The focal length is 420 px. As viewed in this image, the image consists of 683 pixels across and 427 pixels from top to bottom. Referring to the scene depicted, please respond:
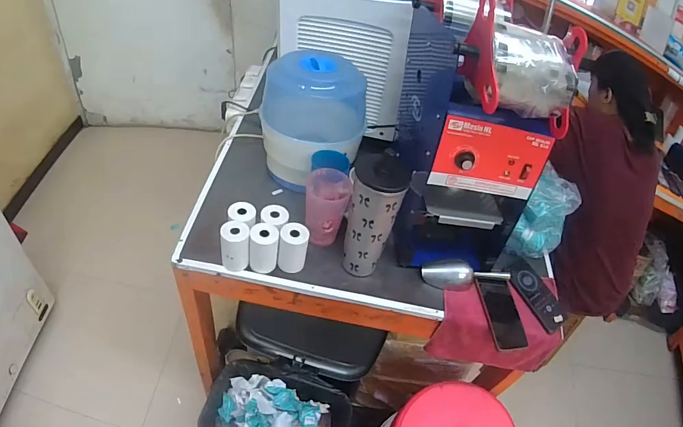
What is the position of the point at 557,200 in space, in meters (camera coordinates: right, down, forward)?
(0.456, -0.041, 0.791)

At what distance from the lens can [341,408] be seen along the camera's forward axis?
0.989 metres

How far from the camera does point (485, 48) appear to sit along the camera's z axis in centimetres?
49.7

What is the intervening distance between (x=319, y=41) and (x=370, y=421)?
43.35 inches

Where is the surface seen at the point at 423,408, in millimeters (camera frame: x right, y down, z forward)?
(202, 406, 842)

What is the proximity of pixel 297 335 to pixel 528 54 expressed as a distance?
79.3 cm

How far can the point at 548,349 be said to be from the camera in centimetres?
77.1

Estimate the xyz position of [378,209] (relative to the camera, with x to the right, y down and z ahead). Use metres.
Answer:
(0.058, -0.006, 0.656)

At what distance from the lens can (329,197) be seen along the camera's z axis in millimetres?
770

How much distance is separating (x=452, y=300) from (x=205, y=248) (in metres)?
0.472

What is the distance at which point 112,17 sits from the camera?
5.877 ft

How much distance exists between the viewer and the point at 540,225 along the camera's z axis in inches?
31.35

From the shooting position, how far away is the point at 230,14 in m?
1.811

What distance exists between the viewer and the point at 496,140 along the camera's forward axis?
0.611m

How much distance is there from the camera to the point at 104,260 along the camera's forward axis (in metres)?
1.623

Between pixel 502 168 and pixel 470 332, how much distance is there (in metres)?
0.306

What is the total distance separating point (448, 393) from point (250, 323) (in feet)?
1.675
